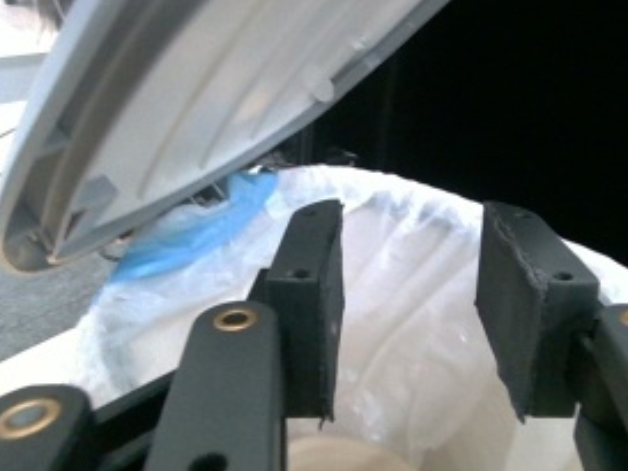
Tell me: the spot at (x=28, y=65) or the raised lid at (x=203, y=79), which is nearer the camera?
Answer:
the raised lid at (x=203, y=79)
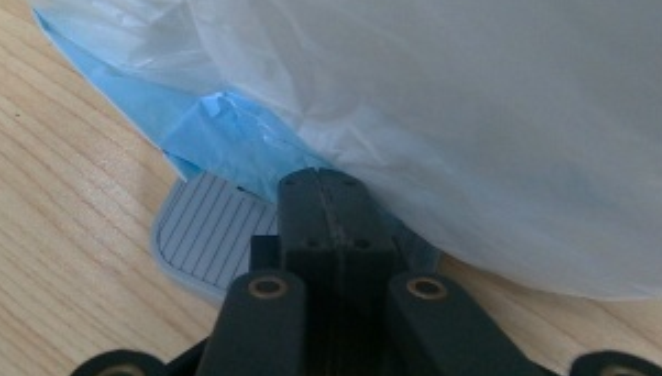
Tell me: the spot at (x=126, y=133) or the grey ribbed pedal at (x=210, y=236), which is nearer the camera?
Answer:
the grey ribbed pedal at (x=210, y=236)
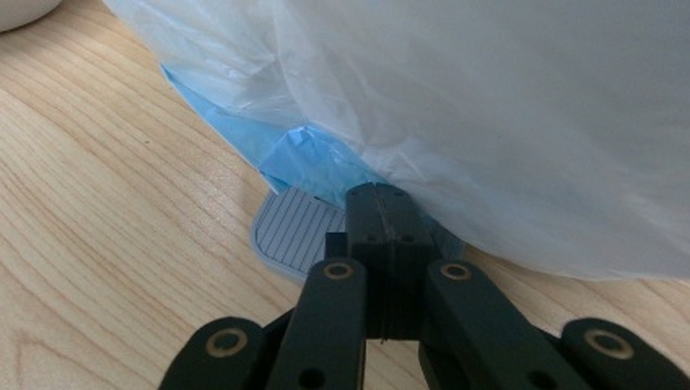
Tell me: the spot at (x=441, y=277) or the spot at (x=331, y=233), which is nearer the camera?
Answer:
the spot at (x=441, y=277)
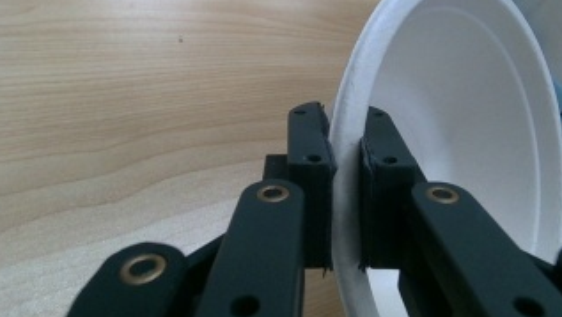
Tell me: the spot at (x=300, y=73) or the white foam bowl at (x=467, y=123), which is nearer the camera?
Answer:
the white foam bowl at (x=467, y=123)
